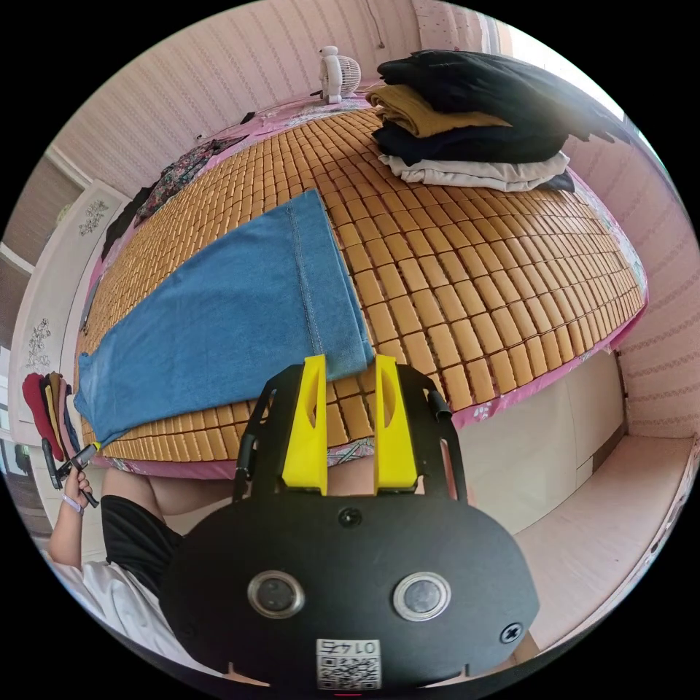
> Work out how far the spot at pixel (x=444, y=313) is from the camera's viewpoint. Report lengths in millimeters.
Roughly 168 millimeters.
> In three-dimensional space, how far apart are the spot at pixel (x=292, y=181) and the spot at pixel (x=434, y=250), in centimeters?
Roughly 26.2 centimeters.
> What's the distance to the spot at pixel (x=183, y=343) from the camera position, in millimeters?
Roughly 208 millimeters.
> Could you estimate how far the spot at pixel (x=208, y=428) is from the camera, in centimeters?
Roughly 18.2 centimeters.
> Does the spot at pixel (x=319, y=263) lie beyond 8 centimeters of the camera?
Yes.
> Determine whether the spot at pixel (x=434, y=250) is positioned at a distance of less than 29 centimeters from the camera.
Yes.
